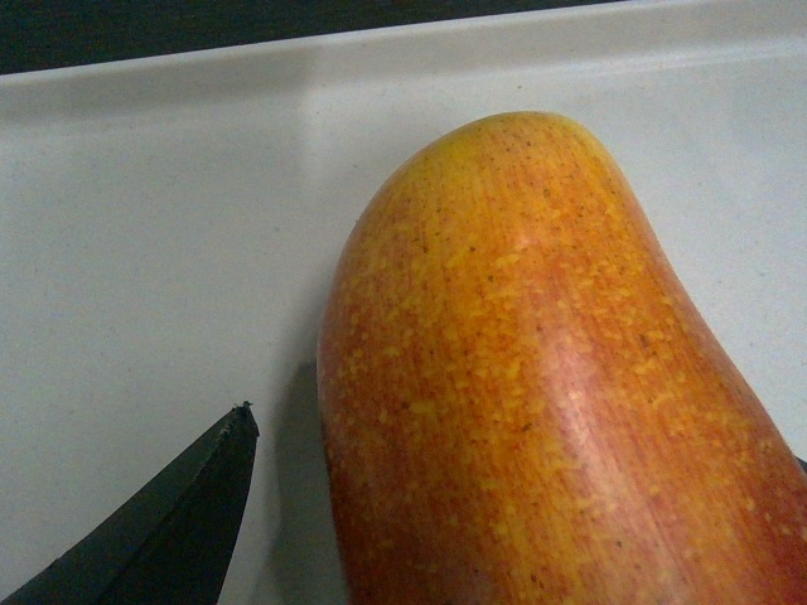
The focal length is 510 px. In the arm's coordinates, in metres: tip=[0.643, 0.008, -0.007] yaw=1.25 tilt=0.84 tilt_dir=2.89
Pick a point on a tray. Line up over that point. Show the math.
Tray: pixel (153, 252)
Where the gripper would land: (460, 427)
Gap right in the image ≈ -0.071 m
Gap up in the image ≈ 0.044 m
Image right, in the arm's axes = (cos(yaw), sin(yaw)) = (cos(1.25), sin(1.25)) = (0.315, 0.949)
Image up, in the arm's axes = (-sin(yaw), cos(yaw)) = (-0.949, 0.315)
Move = gap right × image right + gap up × image up = -0.071 × (0.315, 0.949) + 0.044 × (-0.949, 0.315) = (-0.064, -0.054) m
Goal = tip + move = (0.643, 0.008) + (-0.064, -0.054) = (0.579, -0.046) m
Length of the move = √((-0.064)² + (-0.054)²) = 0.084 m
Lined up to begin with (within 0.02 m)? 0.084 ≥ 0.02, so no
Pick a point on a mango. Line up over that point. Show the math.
Mango: pixel (530, 380)
Where the gripper would land: (460, 427)
Gap right in the image ≈ 0.009 m
Gap up in the image ≈ 0.002 m
Image right, in the arm's axes = (cos(yaw), sin(yaw)) = (cos(1.25), sin(1.25)) = (0.315, 0.949)
Image up, in the arm's axes = (-sin(yaw), cos(yaw)) = (-0.949, 0.315)
Move = gap right × image right + gap up × image up = 0.009 × (0.315, 0.949) + 0.002 × (-0.949, 0.315) = (0.001, 0.009) m
Goal = tip + move = (0.643, 0.008) + (0.001, 0.009) = (0.644, 0.017) m
Length of the move = √(0.001² + 0.009²) = 0.009 m
Lined up to begin with (within 0.02 m)? 0.009 < 0.02, so yes
